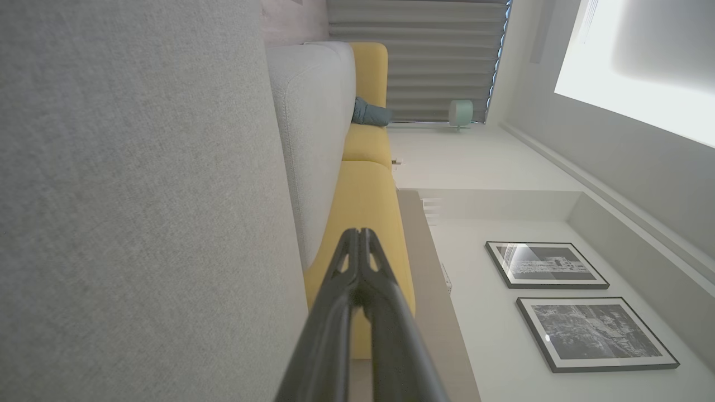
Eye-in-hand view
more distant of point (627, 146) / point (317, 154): Point (627, 146)
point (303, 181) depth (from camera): 66.7 centimetres
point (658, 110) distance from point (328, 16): 315.2 centimetres
